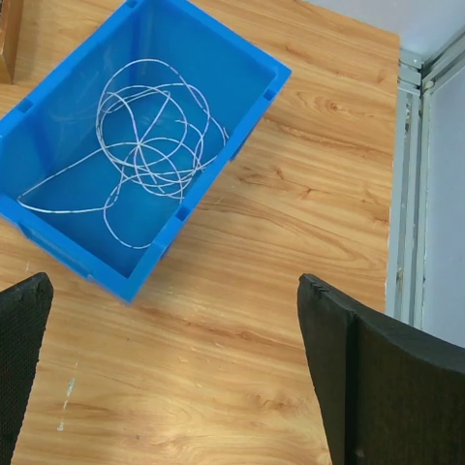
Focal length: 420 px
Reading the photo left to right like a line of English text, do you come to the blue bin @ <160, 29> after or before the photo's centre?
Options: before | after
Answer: before
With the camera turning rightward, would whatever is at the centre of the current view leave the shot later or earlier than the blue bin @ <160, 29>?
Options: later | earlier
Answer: later
